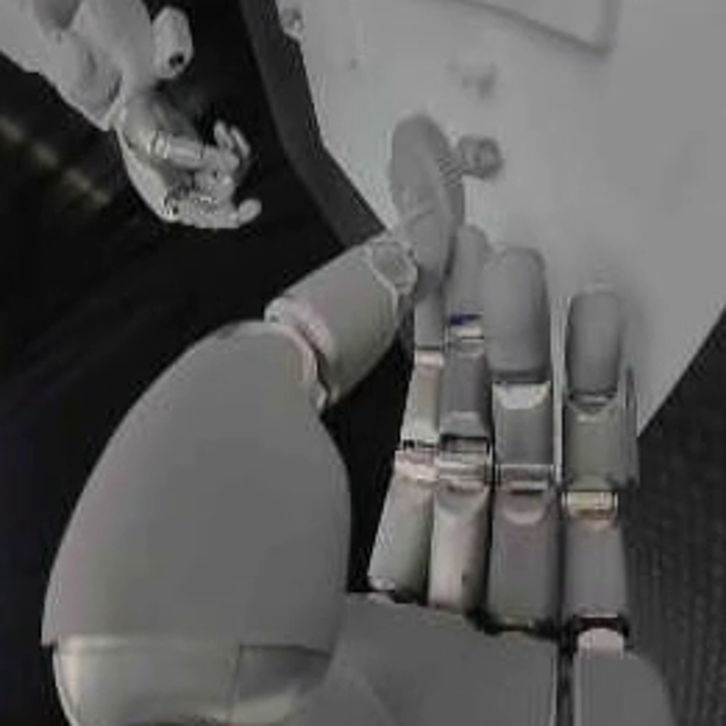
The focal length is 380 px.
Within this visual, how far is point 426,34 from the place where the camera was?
0.142m

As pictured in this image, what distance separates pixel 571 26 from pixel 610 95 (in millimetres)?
19

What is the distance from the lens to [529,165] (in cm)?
12.5

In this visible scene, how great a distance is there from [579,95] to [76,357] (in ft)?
5.039

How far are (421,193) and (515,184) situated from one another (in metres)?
0.050

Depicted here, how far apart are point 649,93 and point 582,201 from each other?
40 millimetres

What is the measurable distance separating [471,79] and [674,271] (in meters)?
0.085

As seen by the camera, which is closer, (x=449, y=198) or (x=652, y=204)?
(x=652, y=204)

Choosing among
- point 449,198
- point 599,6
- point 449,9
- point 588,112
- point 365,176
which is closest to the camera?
point 599,6

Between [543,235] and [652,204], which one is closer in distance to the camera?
[652,204]

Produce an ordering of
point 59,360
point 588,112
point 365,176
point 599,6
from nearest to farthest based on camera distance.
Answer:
point 599,6
point 588,112
point 365,176
point 59,360

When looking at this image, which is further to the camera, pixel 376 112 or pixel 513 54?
pixel 376 112

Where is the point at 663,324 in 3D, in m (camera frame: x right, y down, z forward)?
(0.093, -0.010, 0.096)

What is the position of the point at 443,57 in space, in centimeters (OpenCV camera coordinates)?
(3.4, -10.4, 14.0)

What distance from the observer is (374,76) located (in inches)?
7.93

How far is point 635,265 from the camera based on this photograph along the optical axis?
9.9 centimetres

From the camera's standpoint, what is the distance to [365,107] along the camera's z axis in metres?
0.232

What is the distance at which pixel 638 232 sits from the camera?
93mm

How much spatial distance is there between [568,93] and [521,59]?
0.81 inches

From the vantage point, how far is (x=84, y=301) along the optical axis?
1.349 metres

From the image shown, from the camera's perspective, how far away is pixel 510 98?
11.9 centimetres

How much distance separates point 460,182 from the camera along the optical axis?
16.5cm

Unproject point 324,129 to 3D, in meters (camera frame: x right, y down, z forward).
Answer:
(-0.037, -0.183, 0.344)
